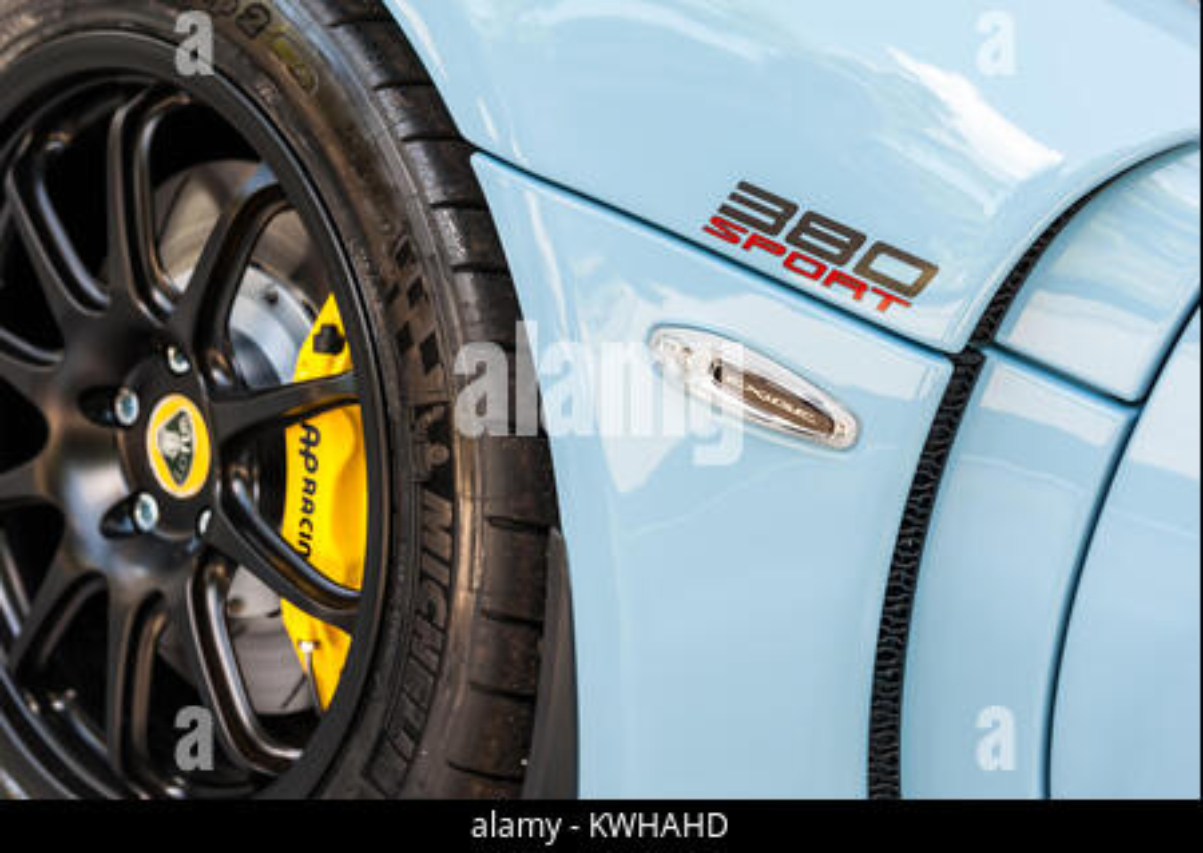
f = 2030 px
Seen from the camera, of the wheel spoke at (135, 196) and the spot at (1019, 672) the further one is the wheel spoke at (135, 196).
From the look of it, the yellow brake caliper is 114.8 cm from the camera.
Compared with the spot at (616, 129), the spot at (220, 734) is farther from the lens by 23.1 cm.
Seen from the camera, the wheel center cap lies at a depth of 118.1 cm.
Seen from the camera, the spot at (680, 258) lies at a depth of 93.6 cm.
